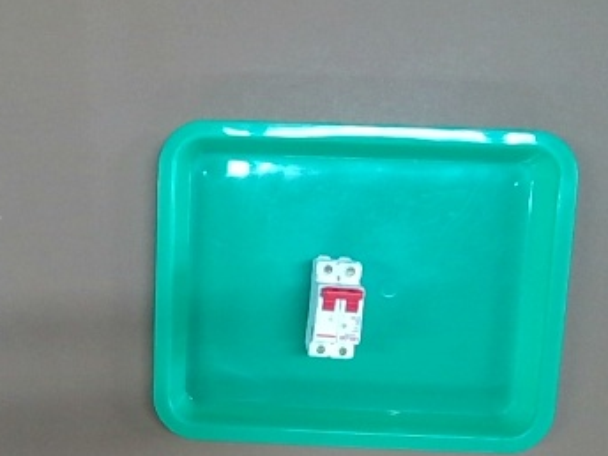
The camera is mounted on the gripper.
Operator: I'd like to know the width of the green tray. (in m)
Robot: 0.339
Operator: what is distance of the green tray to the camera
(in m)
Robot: 0.588
